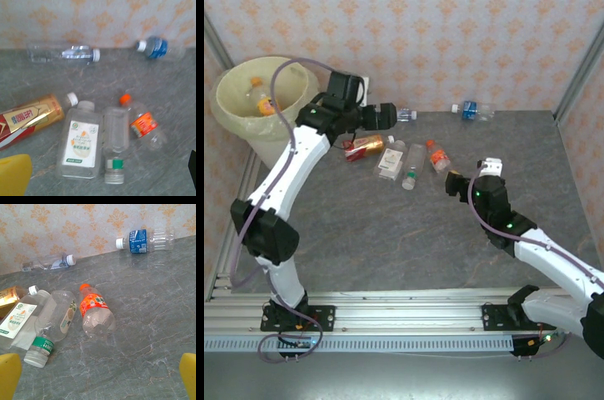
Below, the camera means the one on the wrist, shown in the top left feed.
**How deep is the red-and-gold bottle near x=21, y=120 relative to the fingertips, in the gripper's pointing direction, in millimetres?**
177 mm

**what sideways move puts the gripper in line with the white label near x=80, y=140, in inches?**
2.3 in left

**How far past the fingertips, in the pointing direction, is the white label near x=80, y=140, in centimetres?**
18.7 cm

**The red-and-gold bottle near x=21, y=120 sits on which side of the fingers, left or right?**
left

